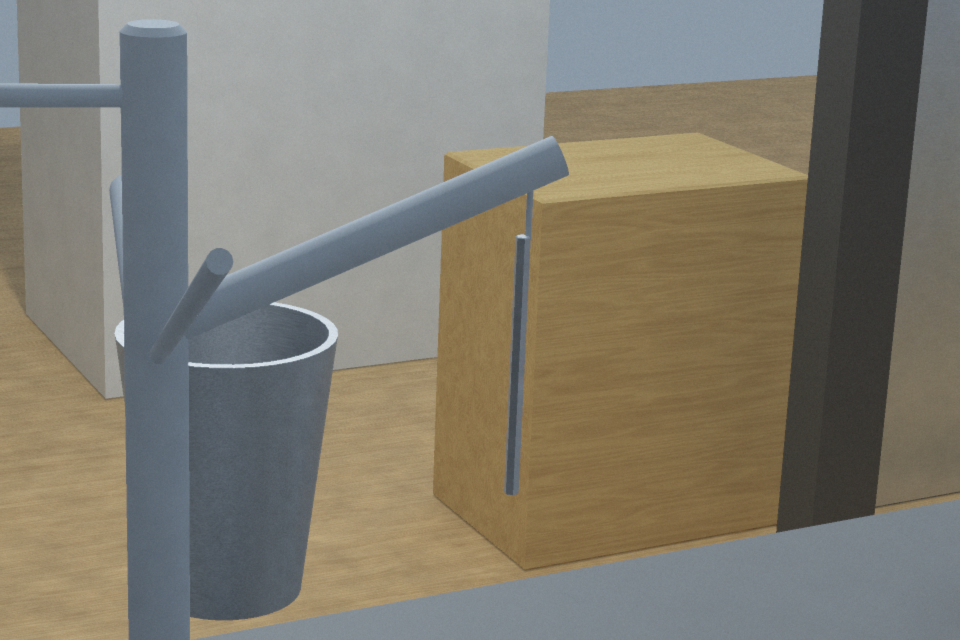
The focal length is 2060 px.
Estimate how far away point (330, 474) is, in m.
3.048
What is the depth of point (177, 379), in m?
0.555
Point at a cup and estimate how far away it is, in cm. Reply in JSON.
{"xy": [253, 456], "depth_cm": 68.4}
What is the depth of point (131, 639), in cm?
57.9
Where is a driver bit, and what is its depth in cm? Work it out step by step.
Position in the image: (517, 364)
Edge pixels: (511, 494), (523, 235)
Size in pixels = √((523 − 511)² + (494 − 235)²) = 259 px
Actual size ≈ 7.7 cm
Distance from the camera = focal length × actual size / size in pixels = 2060 × 7.7 / 259 = 61.2 cm
